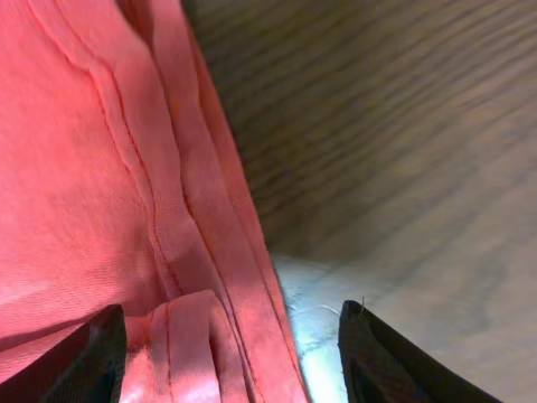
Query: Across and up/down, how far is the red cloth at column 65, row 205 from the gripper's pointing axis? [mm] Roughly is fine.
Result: 52 to the left, 22 up
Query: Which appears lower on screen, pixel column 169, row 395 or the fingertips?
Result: pixel column 169, row 395
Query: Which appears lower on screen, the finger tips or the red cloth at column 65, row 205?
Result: the finger tips
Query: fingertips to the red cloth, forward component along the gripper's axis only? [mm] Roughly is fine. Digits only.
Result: 31
